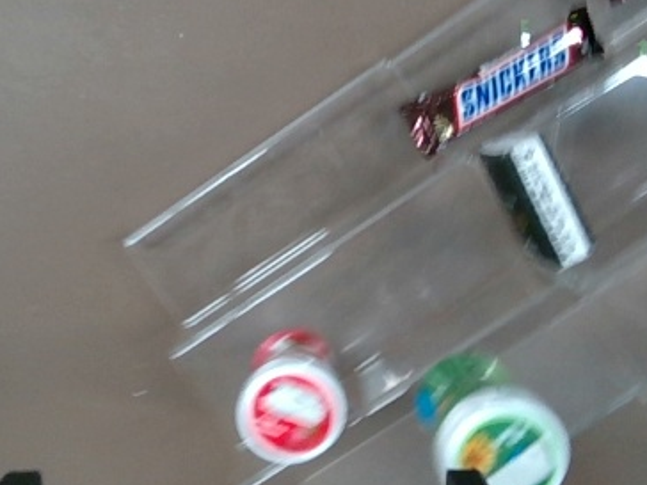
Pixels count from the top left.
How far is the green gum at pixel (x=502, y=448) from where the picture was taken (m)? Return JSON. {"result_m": 0.304}
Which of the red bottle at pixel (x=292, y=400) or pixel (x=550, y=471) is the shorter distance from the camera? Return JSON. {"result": "pixel (x=550, y=471)"}
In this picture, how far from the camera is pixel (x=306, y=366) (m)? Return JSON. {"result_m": 0.363}
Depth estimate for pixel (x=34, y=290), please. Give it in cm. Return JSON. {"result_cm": 52.1}
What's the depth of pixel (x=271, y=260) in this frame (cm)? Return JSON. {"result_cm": 52.4}
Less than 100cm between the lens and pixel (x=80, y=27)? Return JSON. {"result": true}
